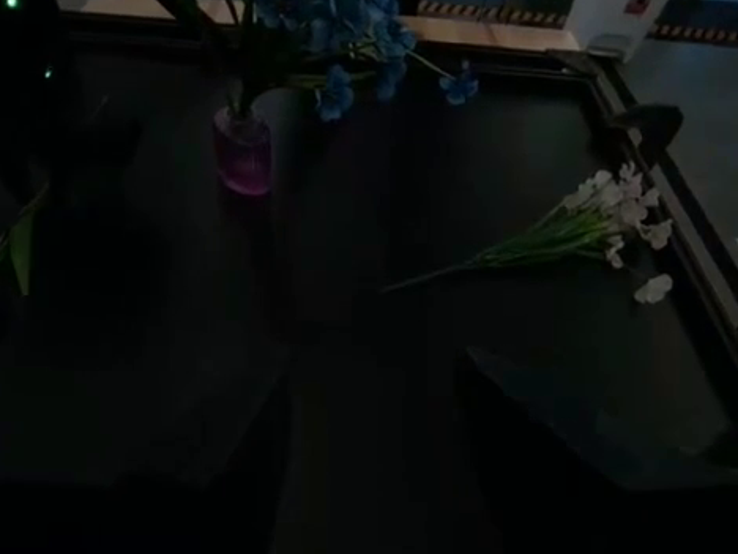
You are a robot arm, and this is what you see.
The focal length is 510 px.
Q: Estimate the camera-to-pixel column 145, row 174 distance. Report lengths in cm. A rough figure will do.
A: About 53 centimetres.
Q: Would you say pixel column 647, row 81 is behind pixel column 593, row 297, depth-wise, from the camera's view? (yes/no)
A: Yes.
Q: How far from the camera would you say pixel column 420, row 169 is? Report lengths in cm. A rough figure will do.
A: About 59 centimetres.
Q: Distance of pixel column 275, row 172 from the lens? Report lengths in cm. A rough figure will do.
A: About 56 centimetres.
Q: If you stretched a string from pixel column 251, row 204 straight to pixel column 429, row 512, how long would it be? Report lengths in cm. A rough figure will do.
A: About 33 centimetres.
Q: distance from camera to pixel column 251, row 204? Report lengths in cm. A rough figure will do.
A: About 52 centimetres.
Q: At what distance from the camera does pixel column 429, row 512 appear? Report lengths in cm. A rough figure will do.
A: About 36 centimetres.
